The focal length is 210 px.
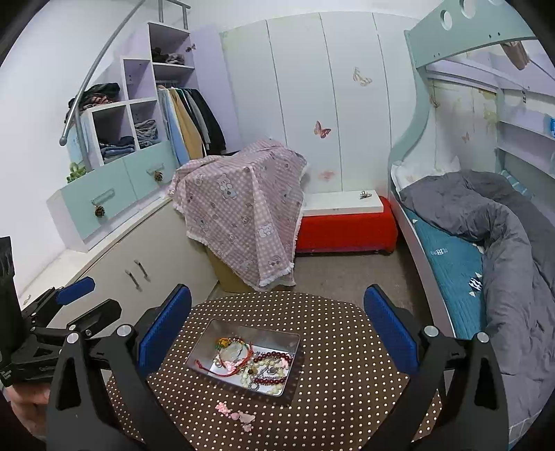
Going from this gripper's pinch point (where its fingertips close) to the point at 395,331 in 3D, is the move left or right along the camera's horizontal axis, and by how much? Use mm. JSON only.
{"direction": "right", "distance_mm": 49}

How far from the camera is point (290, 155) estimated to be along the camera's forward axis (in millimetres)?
1319

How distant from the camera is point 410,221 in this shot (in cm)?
103.2

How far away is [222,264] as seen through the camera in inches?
49.51

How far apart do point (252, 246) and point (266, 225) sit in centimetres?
16.7

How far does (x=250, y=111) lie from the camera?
1.427 meters

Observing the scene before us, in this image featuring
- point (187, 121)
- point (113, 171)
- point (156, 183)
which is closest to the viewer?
point (113, 171)

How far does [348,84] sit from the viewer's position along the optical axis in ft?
3.870

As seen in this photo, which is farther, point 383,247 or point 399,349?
point 383,247

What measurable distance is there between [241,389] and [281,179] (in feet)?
3.728

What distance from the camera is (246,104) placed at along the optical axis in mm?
1402

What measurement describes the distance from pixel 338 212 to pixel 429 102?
43.63 inches

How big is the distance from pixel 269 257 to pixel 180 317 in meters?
0.914

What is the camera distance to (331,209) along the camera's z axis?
4.523ft

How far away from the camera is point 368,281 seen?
4.116 ft

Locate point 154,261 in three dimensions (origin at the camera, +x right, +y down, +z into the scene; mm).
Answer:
(-571, 163, 879)

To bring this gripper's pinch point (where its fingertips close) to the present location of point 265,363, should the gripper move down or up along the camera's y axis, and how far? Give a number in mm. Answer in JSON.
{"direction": "down", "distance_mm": 172}

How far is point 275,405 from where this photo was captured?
8.50 inches

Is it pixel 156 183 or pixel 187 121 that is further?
pixel 187 121

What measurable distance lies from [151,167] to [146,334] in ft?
3.734

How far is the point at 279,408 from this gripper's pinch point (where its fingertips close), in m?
0.225

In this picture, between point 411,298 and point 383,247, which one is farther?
point 383,247

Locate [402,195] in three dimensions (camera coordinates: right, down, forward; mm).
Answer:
(790, -193, 1174)

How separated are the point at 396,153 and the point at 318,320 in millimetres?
1439

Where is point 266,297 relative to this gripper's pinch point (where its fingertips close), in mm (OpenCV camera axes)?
(-21, 103, 279)

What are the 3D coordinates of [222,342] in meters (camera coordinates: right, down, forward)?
(-0.089, 0.190, 0.306)

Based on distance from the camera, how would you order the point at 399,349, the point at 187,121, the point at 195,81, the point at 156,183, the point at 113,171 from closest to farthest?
the point at 399,349, the point at 113,171, the point at 156,183, the point at 187,121, the point at 195,81
